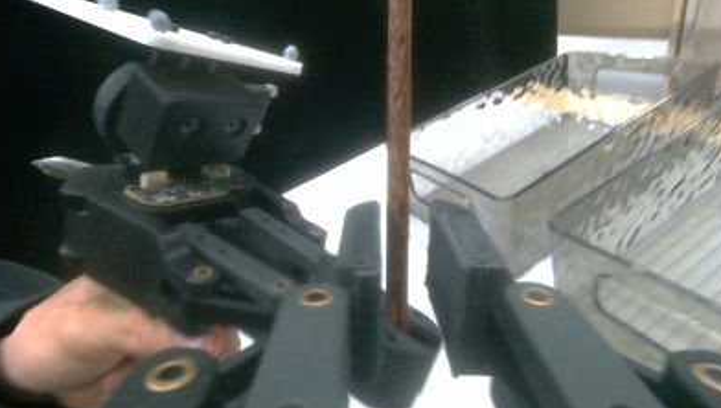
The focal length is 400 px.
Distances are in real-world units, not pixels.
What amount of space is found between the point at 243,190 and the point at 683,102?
0.361 meters

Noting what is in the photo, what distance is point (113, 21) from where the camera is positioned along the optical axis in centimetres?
13.3

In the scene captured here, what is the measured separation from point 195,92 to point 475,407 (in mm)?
220

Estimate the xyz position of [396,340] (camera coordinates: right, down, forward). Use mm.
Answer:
(10, 38, 110)

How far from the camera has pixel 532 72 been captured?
437 mm

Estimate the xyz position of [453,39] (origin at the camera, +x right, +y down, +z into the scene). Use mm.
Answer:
(199, -353, 853)

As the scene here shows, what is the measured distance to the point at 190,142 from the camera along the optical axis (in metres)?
0.156

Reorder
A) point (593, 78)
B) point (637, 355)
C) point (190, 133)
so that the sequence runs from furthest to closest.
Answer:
point (593, 78) > point (637, 355) > point (190, 133)

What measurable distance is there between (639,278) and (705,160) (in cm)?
18.4

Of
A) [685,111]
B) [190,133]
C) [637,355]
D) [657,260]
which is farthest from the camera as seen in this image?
[685,111]

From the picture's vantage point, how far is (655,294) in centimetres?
18.3

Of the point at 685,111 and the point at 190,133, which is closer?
the point at 190,133

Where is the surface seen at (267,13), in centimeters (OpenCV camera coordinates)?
(-14.8, -30.3, 63.9)

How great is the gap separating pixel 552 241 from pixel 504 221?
0.141ft

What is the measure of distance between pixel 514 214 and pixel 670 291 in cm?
10.3

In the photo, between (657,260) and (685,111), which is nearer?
(657,260)

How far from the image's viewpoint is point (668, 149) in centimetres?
26.3

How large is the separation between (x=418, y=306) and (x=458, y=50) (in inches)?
28.44

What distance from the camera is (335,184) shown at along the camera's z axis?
49.4 centimetres

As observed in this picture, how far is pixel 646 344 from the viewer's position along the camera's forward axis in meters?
0.205

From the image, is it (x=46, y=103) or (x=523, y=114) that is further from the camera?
(x=46, y=103)

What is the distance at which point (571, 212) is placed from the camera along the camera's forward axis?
0.777 feet

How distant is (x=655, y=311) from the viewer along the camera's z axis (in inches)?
7.44
